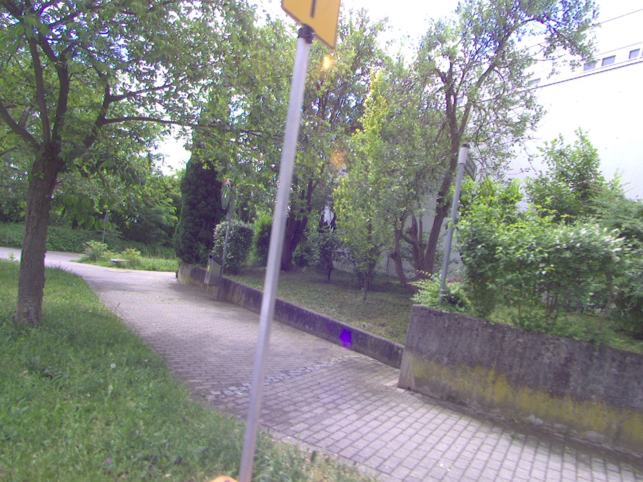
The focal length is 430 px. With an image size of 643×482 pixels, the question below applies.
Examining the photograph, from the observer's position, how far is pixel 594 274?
4476mm

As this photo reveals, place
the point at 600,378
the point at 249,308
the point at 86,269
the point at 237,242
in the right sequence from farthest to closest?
1. the point at 86,269
2. the point at 237,242
3. the point at 249,308
4. the point at 600,378

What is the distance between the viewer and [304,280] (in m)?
12.4

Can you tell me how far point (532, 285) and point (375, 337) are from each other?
8.98ft

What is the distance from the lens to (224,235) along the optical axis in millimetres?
13444

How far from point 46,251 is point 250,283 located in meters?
6.78

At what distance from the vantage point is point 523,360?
4505mm

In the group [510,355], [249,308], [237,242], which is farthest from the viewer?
[237,242]

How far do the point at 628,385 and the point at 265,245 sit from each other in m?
13.7

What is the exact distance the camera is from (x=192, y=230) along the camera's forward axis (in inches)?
591

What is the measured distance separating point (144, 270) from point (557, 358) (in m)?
18.2

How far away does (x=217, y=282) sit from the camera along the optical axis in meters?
11.8

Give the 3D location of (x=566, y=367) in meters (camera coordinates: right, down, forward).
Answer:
(2.52, 1.25, 4.31)

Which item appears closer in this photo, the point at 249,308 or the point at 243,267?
the point at 249,308

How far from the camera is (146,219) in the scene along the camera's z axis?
30.9 metres

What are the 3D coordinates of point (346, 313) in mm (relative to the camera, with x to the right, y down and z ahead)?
(514, 1424, 8623)

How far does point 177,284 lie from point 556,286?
12962 millimetres

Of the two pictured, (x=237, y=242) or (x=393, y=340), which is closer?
(x=393, y=340)

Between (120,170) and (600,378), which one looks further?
(120,170)

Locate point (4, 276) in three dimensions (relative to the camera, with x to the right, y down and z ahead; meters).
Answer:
(-7.93, 0.85, 10.65)

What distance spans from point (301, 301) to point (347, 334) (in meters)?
2.40

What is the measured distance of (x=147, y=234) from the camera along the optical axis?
31495mm

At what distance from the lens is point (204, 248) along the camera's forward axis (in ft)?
48.9
